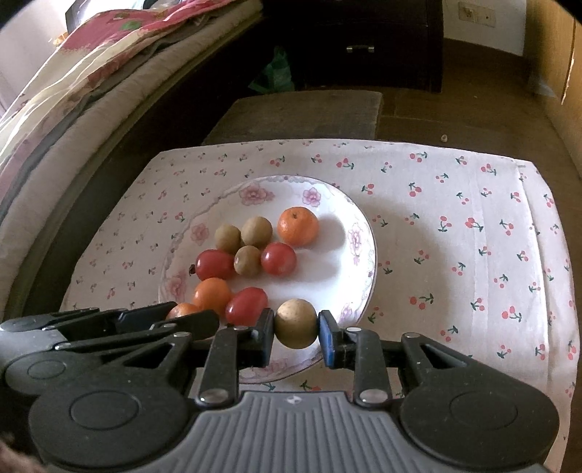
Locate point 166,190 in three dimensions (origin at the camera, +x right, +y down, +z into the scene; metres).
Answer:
(-0.181, -0.088, 0.351)

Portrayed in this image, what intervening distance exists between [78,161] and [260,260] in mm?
349

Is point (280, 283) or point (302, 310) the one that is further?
point (280, 283)

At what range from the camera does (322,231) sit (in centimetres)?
23.6

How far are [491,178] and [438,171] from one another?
6.3 centimetres

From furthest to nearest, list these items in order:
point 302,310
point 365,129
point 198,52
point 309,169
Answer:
point 198,52, point 365,129, point 309,169, point 302,310

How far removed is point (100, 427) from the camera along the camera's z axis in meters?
0.036

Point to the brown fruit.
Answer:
(295,324)

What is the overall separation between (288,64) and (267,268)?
89.3 centimetres

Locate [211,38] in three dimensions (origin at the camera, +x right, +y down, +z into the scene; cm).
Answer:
(-19.9, -52.2, 48.4)

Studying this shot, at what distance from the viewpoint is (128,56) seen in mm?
336

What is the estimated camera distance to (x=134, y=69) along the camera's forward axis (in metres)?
0.356

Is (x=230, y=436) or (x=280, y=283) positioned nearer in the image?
(x=230, y=436)

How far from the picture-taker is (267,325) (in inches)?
4.76

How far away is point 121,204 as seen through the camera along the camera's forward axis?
0.365 meters

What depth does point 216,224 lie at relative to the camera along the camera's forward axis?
0.863ft

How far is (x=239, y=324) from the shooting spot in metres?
0.194

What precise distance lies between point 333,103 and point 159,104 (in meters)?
0.333

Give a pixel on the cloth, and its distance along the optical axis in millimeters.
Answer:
[473,255], 195 millimeters
